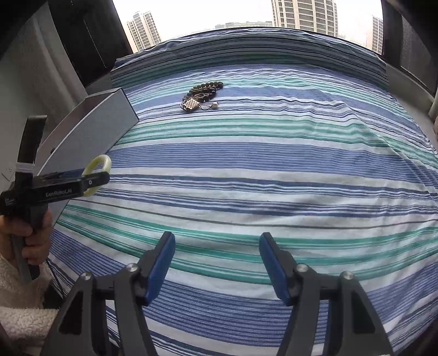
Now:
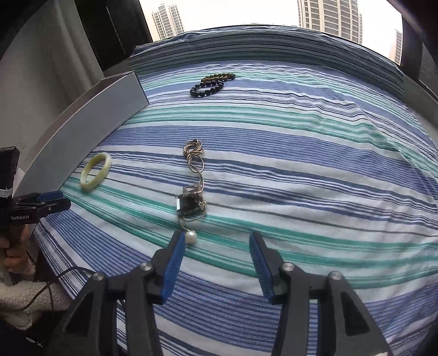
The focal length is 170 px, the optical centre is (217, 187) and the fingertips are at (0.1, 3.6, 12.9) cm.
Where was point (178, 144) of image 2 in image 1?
[179, 164]
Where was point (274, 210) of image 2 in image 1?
[284, 222]
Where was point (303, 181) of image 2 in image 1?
[307, 191]
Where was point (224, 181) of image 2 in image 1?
[233, 199]
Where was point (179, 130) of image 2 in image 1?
[177, 148]
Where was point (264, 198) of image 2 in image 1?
[274, 212]
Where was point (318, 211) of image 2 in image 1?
[323, 217]
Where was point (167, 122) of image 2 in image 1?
[163, 140]
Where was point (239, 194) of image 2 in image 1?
[250, 210]
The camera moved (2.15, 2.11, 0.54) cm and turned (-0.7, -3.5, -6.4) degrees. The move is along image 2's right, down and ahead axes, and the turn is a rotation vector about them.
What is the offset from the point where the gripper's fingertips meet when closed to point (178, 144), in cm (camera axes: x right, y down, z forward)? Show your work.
In image 1: (179, 164)
Lens distortion: small
With the camera's turn undone = (179, 164) rotated by (0.7, 3.5, 6.4) degrees = (193, 159)
Shift in x = 193 − 178 = 15 px
Pixels from centre = 193 − 217 = -24 px
Depth = (focal length × move right − pixels from centre × move ahead) / shift = (170 × 2.15 − (-24) × 0.54) / 15 = (365.5 − (-12.96)) / 15 = 378.46 / 15 = 25.2 cm
Right of the camera ≈ -6.1 cm
Down from the camera ≈ -6.7 cm
From the fingertips = (right, down, depth) − fingertips = (-6.1, -6.7, 25.2) − (0.1, 3.6, 12.9) = (-6.2, -10.3, 12.3) cm
Between the fingers? no
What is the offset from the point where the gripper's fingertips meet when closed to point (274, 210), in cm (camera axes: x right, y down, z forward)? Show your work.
In image 1: (284, 222)
Lens distortion: too large to triangulate
Depth by eye ≈ 16.1 cm
Right of the camera ≈ 5.6 cm
Down from the camera ≈ 2.2 cm
From the fingertips = (right, down, depth) − fingertips = (5.6, 2.2, 16.1) − (0.1, 3.6, 12.9) = (5.5, -1.4, 3.2) cm
Between the fingers? no
